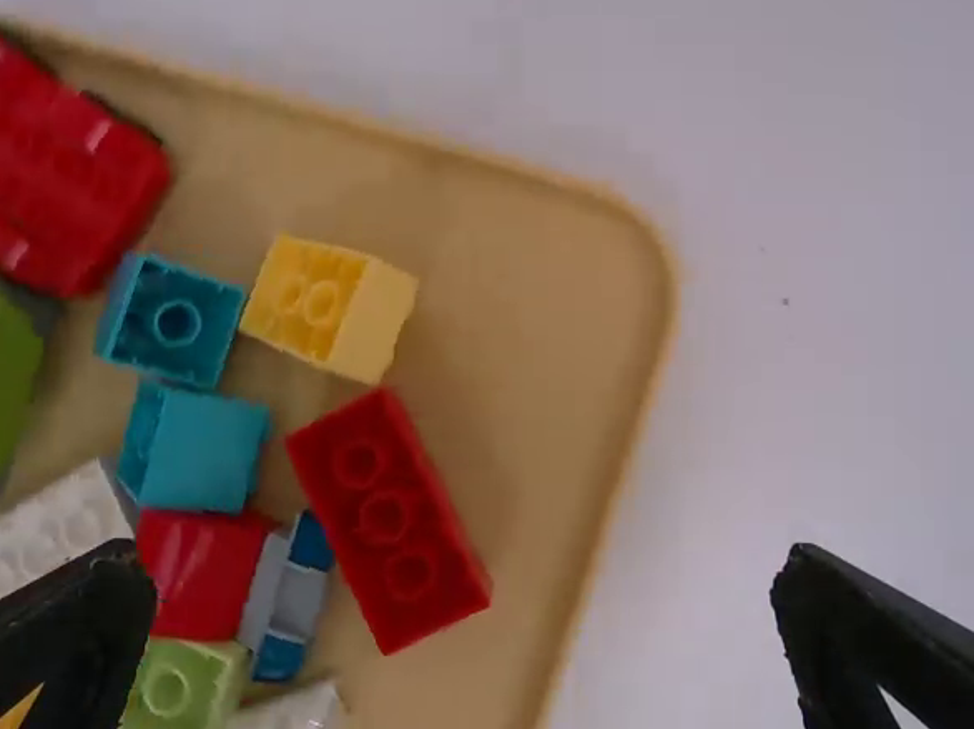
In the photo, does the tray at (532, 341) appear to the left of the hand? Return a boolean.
False
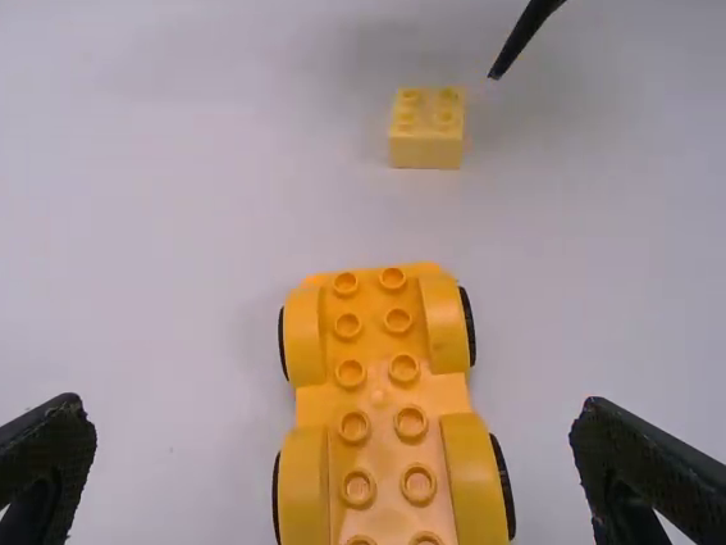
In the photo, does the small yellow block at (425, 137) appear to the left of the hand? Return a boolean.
False
